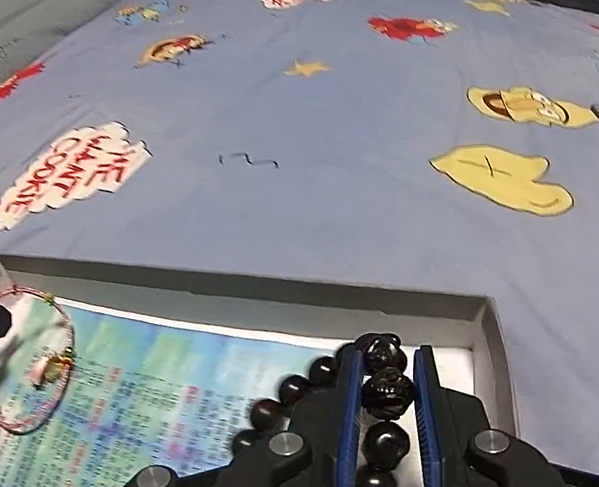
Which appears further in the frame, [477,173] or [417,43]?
[417,43]

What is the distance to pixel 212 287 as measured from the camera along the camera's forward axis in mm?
192

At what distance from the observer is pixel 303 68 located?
45.2 cm

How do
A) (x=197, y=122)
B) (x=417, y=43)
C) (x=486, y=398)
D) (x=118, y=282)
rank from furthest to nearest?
1. (x=417, y=43)
2. (x=197, y=122)
3. (x=118, y=282)
4. (x=486, y=398)

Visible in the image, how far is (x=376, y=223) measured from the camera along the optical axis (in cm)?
24.8

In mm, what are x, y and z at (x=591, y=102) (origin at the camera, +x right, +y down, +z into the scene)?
(293, -152, 352)

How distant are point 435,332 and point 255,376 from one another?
8.0cm

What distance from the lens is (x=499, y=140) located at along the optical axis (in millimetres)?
304

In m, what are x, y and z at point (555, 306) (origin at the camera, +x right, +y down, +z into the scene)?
(0.125, 0.031, 0.184)

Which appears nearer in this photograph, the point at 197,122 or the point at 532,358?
the point at 532,358

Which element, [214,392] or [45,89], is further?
[45,89]

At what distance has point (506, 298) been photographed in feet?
0.634

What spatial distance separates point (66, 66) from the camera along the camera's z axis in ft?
1.930

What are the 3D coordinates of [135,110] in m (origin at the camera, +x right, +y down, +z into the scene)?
(-0.180, -0.140, 0.426)

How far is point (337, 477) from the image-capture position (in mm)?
65

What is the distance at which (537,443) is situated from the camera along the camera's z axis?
13.6cm

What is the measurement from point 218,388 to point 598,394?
168 mm

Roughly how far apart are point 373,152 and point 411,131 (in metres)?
0.044

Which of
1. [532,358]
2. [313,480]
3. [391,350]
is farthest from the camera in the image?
[532,358]

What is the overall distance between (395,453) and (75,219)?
0.288 m

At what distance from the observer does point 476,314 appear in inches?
6.20

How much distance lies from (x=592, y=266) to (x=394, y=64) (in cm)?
32.6

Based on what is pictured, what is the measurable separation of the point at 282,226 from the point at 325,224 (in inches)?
1.01
